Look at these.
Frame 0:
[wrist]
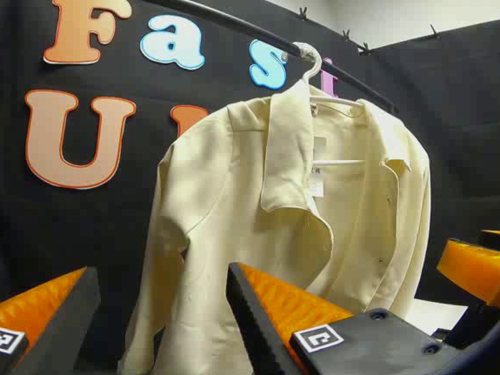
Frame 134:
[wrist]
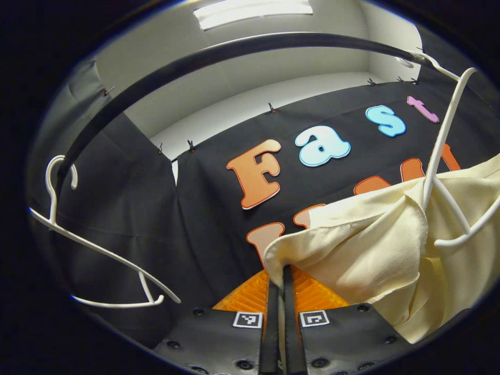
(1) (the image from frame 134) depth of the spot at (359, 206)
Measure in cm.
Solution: 16.6cm
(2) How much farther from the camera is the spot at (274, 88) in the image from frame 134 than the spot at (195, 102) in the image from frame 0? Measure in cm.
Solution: 58.9cm
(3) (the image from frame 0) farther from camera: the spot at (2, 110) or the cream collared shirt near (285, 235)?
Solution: The spot at (2, 110)
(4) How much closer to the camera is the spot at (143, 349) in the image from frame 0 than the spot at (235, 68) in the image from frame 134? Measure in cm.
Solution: 86.7cm
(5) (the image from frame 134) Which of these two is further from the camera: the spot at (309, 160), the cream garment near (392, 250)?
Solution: The spot at (309, 160)
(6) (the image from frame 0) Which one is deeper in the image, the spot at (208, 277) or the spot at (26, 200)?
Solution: The spot at (26, 200)
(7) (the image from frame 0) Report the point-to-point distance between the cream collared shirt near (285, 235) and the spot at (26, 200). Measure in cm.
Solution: 68.8cm
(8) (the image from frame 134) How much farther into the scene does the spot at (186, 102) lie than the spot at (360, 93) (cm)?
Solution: 84.5cm
